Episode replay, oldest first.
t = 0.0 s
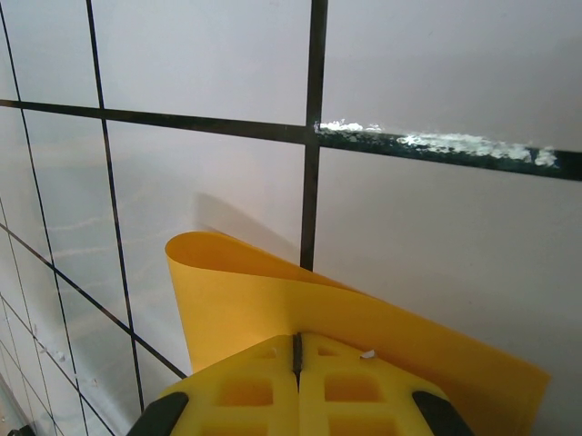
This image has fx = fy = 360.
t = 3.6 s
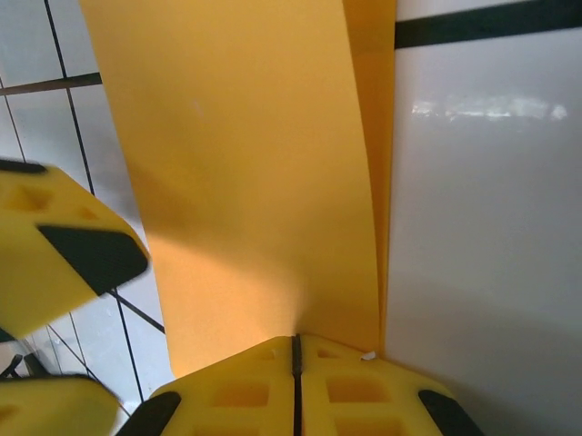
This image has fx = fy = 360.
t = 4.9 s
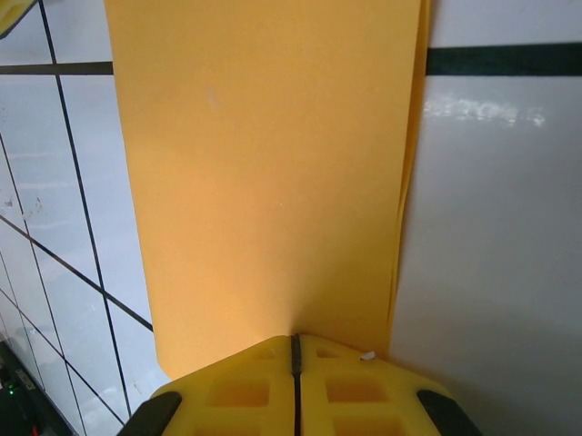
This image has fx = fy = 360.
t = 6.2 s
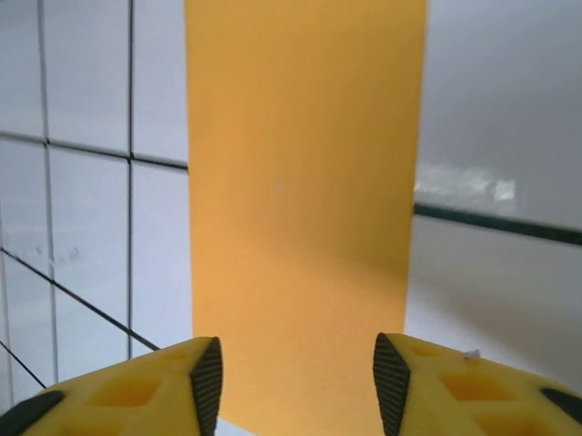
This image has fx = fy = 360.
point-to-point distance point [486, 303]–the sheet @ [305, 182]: 68 mm.
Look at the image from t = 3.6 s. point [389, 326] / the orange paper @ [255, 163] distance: 46 mm.
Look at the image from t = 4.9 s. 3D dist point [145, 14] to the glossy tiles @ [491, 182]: 92 mm.
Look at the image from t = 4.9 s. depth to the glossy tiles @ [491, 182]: 55 mm.
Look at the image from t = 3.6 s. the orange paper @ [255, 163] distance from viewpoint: 82 mm.
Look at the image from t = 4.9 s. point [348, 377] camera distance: 70 mm.
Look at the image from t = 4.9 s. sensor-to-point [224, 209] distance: 95 mm.
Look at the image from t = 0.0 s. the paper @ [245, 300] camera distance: 100 mm.
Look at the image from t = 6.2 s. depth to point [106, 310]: 220 mm.
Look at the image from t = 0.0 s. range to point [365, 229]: 74 mm.
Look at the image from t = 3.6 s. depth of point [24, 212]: 90 mm.
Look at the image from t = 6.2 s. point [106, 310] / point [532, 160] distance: 229 mm.
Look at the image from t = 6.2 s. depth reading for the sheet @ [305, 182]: 128 mm.
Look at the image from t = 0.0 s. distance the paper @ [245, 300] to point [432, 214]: 57 mm.
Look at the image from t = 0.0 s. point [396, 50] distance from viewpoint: 61 mm.
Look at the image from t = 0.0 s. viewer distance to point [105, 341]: 195 mm.
